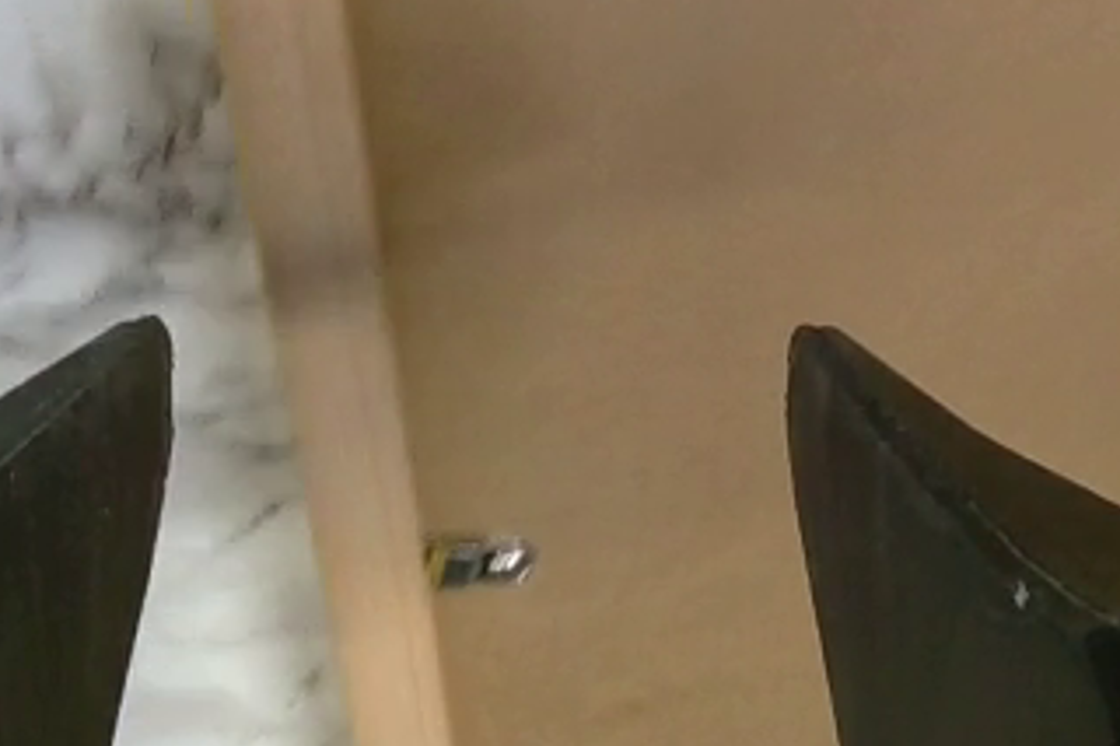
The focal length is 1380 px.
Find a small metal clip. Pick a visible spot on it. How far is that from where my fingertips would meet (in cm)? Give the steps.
Where the fingertips would meet: pixel (477, 356), depth ≈ 14.9 cm
Small metal clip: pixel (463, 558), depth ≈ 20.6 cm
Ahead = object depth − fingertip depth = 20.6 − 14.9 = 5.7 cm
Right of the fingertips ≈ -0.5 cm
Down from the fingertips ≈ 3.8 cm
Total distance = √(ahead² + right² + down²) = √(5.7² + (-0.5)² + 3.8²) = 6.9 cm
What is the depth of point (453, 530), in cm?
20.4
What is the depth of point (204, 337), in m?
0.199
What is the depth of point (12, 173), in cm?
18.3
